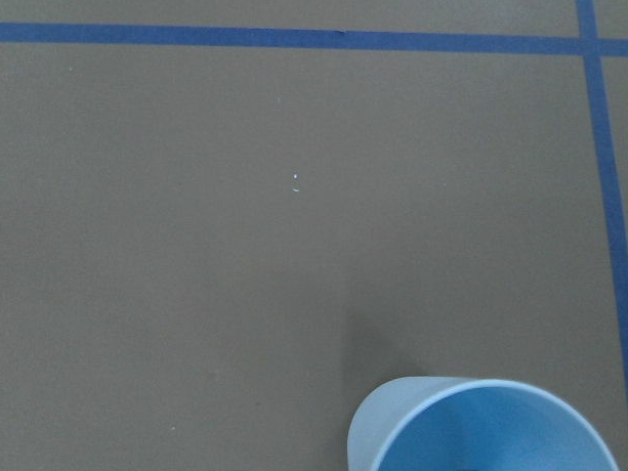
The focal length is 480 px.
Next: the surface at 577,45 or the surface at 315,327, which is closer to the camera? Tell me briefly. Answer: It looks like the surface at 315,327 is nearer.
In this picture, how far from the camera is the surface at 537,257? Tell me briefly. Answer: About 23.2 cm.
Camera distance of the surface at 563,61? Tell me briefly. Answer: The surface at 563,61 sits about 24.9 cm away.
